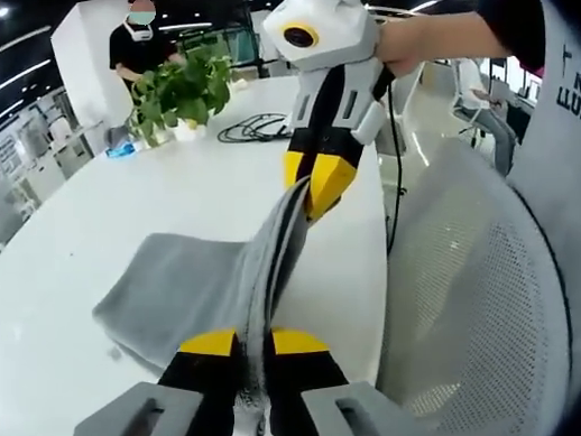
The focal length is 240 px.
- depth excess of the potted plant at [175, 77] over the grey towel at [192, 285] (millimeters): 249
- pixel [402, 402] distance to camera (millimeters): 165
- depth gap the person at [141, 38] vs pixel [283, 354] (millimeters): 951
